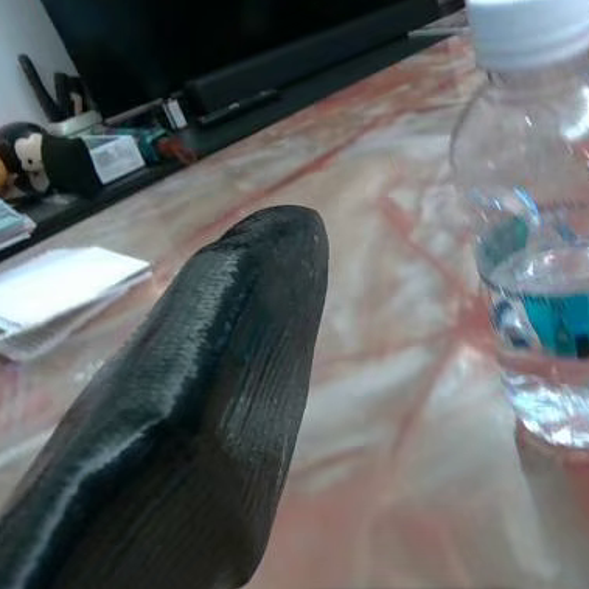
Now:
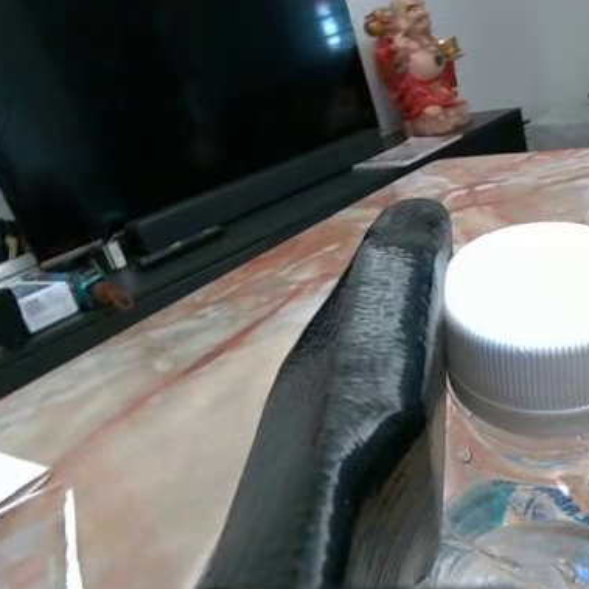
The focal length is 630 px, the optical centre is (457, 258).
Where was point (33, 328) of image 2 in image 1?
[104, 179]
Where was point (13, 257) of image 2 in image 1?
[78, 113]
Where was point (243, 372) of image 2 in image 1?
[328, 189]
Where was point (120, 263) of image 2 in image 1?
[180, 122]
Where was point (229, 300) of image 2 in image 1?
[304, 133]
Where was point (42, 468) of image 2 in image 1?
[146, 263]
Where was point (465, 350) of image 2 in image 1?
moved
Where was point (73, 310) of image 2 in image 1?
[140, 164]
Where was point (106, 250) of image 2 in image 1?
[166, 109]
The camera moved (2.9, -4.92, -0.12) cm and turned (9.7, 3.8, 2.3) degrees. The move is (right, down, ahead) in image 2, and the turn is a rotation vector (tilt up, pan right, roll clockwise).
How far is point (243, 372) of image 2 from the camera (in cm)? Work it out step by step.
Match in image 1: (328, 189)
Lens distortion: small
With the camera's turn undone = (328, 189) rotated by (-9.7, -3.8, -2.3) degrees = (284, 302)
Shift in y = 302 - 372 = -70 px
Pixels from centre = 302 - 258 = 44 px
Depth = (focal length * move down - pixels from centre * move ahead) / shift = (630 * (-4.92) - 44 * (-0.12)) / (-70) = (-3099.6 - (-5.28)) / (-70) = -3094.32 / (-70) = 44.2 cm
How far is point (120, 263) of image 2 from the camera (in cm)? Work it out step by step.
Match in image 1: (180, 122)
Lens distortion: small
With the camera's turn undone = (180, 122) rotated by (-9.7, -3.8, -2.3) degrees = (132, 240)
Shift in y = 240 - 263 = -23 px
Pixels from centre = 240 - 258 = -18 px
Depth = (focal length * move down - pixels from centre * move ahead) / shift = (630 * (-4.92) - (-18) * (-0.12)) / (-23) = (-3099.6 - 2.16) / (-23) = -3101.76 / (-23) = 134.9 cm
